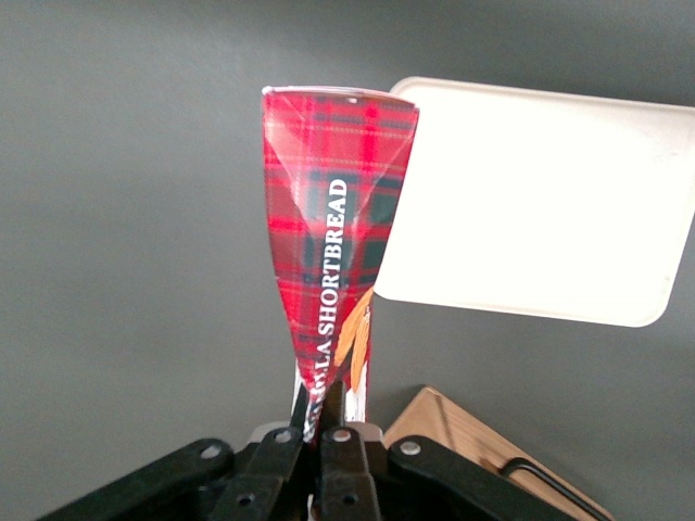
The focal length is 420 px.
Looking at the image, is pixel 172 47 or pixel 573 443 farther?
pixel 573 443

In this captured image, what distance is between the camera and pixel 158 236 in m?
0.541

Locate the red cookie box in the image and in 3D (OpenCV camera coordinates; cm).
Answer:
(335, 232), at (-0.4, -0.9, 10.8)

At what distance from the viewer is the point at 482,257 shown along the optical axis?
1.720ft

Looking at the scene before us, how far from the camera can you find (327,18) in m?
0.476

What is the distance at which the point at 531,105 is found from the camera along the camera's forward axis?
19.05 inches

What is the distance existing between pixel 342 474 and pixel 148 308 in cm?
54.4

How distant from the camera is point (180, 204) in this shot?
53.1 centimetres

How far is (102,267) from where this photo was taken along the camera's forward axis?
55.5 cm

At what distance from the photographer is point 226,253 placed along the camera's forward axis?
542mm

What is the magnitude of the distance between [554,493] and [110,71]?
76.8cm

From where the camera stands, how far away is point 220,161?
0.517 m

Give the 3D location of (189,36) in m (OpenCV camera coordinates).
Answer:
(-0.188, -0.268, 0.487)

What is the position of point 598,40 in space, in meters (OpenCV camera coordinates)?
(0.276, -0.251, 0.466)

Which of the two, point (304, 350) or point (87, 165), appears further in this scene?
point (87, 165)

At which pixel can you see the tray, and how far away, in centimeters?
(543, 207), 50.8 centimeters

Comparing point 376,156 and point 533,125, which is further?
point 533,125

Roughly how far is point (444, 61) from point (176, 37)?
31.2cm

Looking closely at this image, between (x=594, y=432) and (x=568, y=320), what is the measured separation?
0.550 feet
